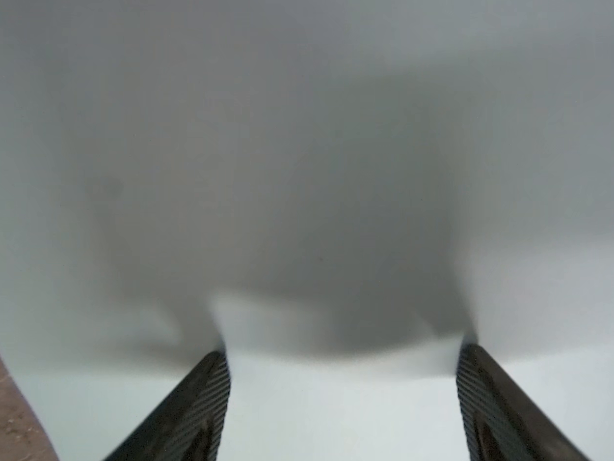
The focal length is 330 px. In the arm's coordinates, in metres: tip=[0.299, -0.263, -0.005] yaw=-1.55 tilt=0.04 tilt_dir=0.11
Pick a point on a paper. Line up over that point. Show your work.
Paper: pixel (542, 177)
Spot straight below the gripper: (340, 373)
Offset right in the picture ≈ 0.042 m
Offset up in the picture ≈ 0.058 m
Picture right, in the arm's axes = (cos(yaw), sin(yaw)) = (cos(-1.55), sin(-1.55)) = (0.021, -1.000)
Picture up, in the arm's axes = (-sin(yaw), cos(yaw)) = (1.000, 0.021)
Move = offset right · picture right + offset up · picture up = 0.042 · (0.021, -1.000) + 0.058 · (1.000, 0.021) = (0.059, -0.041) m
New position = tip + move = (0.299, -0.263) + (0.059, -0.041) = (0.358, -0.304) m
Distance to move = √(0.059² + (-0.041)²) = 0.072 m
Lined up already (within 0.02 m)? 0.072 ≥ 0.02, so no
